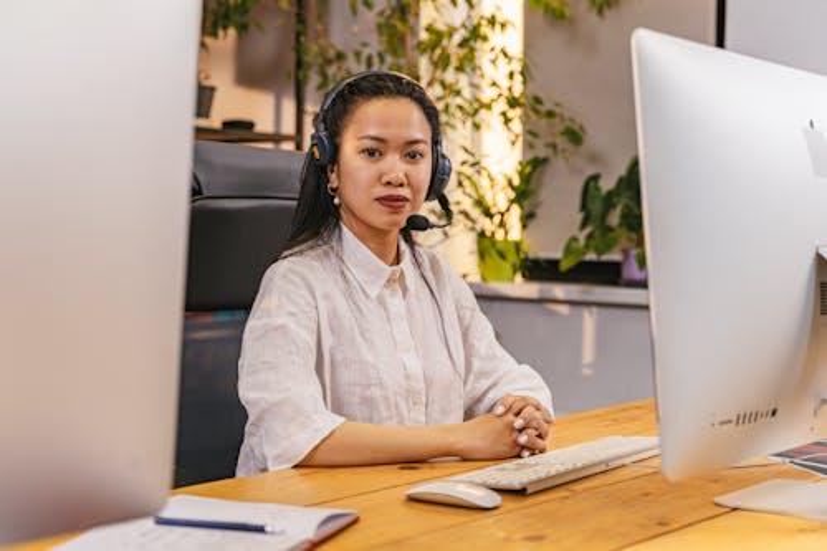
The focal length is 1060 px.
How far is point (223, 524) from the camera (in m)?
0.964
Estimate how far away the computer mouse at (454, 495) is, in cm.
110.1
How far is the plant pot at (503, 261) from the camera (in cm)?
361.9
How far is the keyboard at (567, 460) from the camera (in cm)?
127.3
